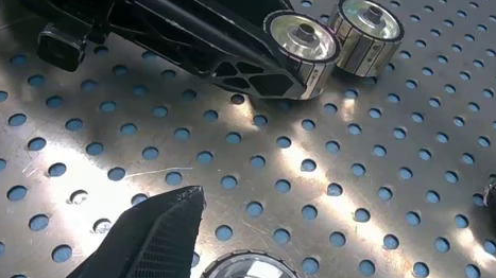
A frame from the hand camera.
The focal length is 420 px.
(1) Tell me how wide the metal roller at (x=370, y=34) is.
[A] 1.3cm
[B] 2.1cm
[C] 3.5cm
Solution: [C] 3.5cm
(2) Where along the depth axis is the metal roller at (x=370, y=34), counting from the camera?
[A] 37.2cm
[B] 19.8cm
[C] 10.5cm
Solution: [B] 19.8cm
